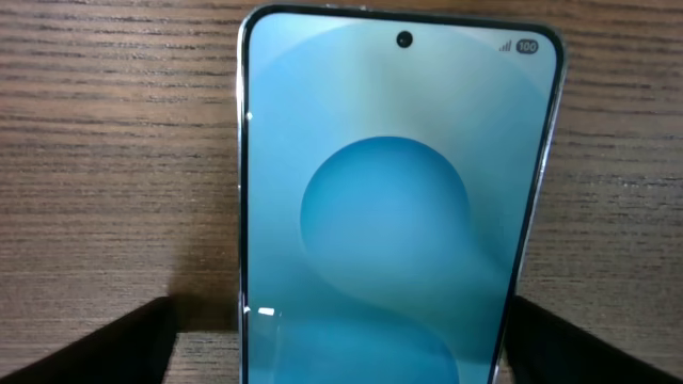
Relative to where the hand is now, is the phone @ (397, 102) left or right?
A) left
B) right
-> B
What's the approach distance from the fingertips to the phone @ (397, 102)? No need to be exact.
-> 9 mm
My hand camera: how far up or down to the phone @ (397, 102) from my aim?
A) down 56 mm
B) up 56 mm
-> B
